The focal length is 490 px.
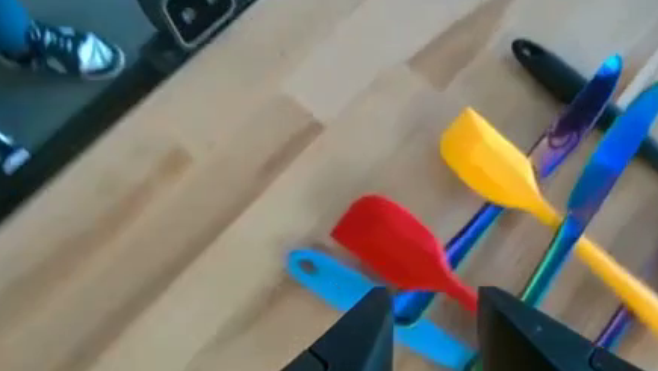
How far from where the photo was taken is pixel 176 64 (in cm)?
33.0

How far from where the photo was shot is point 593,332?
0.278m

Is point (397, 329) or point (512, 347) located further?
point (397, 329)

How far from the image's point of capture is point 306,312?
0.286 meters

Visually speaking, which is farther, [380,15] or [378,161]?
[380,15]

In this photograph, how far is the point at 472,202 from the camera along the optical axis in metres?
0.302

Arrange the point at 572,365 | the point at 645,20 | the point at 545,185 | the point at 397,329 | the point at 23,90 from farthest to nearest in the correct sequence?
1. the point at 23,90
2. the point at 645,20
3. the point at 545,185
4. the point at 397,329
5. the point at 572,365

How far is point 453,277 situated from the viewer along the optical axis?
0.869ft

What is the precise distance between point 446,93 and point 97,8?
49.81 inches

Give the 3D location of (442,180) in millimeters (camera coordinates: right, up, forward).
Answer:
(73, 3, 307)

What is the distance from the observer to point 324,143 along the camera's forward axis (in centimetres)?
31.5

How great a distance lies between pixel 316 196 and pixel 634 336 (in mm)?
217

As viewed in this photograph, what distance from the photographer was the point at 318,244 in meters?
0.297

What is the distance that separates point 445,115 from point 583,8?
0.137m

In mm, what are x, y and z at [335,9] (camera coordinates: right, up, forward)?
(5, 118, 342)

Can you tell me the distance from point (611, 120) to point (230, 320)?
0.896ft

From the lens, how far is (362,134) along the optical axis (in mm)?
316

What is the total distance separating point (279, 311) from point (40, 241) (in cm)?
14.2

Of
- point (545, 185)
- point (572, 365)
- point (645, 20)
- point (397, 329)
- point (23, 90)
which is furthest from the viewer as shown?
point (23, 90)

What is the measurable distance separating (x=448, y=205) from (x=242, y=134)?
13.6 centimetres

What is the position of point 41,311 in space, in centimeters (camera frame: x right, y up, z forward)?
(-15.9, -7.1, 29.0)

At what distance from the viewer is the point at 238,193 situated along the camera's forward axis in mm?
307

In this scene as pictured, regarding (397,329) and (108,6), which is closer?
(397,329)
